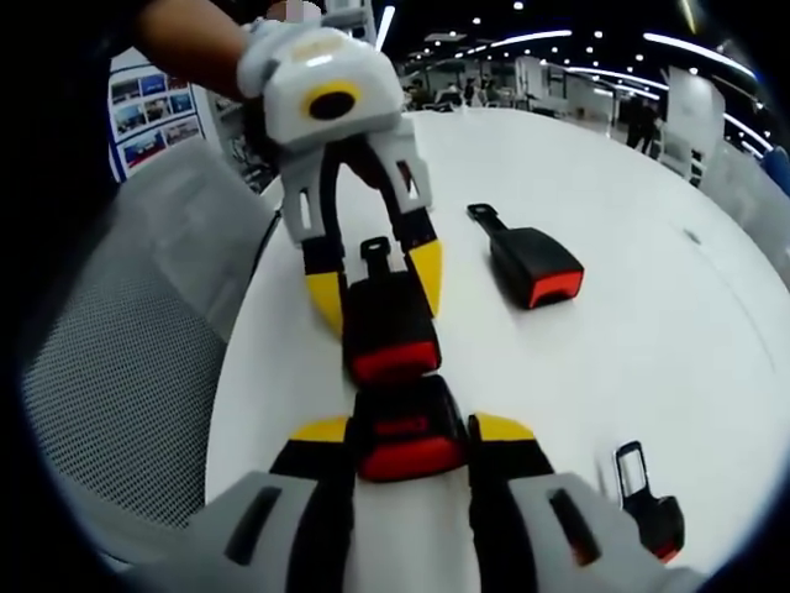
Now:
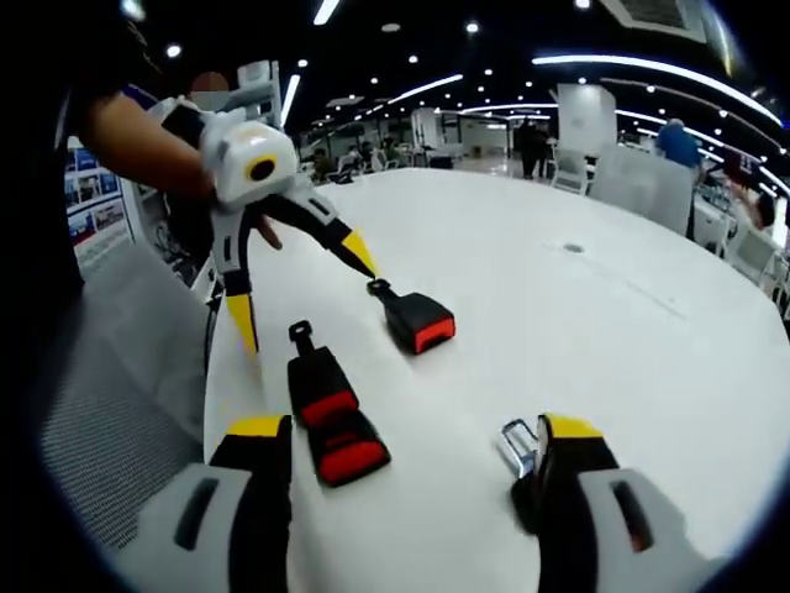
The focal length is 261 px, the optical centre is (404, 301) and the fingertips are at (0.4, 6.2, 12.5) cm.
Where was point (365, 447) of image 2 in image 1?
[437, 445]
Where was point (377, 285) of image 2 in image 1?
[480, 210]
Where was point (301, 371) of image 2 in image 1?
[367, 301]
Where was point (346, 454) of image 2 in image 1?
[408, 450]
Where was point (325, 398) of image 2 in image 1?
[393, 347]
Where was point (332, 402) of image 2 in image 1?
[403, 354]
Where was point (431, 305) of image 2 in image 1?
[555, 249]
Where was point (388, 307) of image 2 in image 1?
[495, 238]
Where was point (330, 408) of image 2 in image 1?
[397, 361]
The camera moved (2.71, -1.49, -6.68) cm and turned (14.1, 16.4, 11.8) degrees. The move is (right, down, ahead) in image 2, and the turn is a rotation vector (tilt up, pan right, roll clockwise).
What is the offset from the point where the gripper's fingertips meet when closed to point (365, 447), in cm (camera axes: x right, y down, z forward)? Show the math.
Match in image 1: (437, 445)
Lens distortion: too large to triangulate
Depth by eye: about 14.9 cm
Right of the camera: about -2.5 cm
Down from the camera: about 9.5 cm
From the fingertips = (right, down, depth) - fingertips = (-2.5, 9.5, 14.9) - (0.4, 6.2, 12.5) = (-2.9, 3.3, 2.4) cm
Would closing now pinch that exact spot? no
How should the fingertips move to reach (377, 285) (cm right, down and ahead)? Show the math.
Match in image 1: (480, 210)
Lens distortion: too large to triangulate
Depth by eye: about 35.5 cm
Right of the camera = (x - centre x) * depth / focal length = (377 - 404) * 35.5 / 261 = -3.7 cm
Down from the camera = (y - centre y) * depth / focal length = (285 - 301) * 35.5 / 261 = -2.2 cm
From the fingertips = (right, down, depth) - fingertips = (-3.7, -2.2, 35.5) - (0.4, 6.2, 12.5) = (-4.1, -8.4, 23.0) cm
Would closing now pinch that exact spot? no
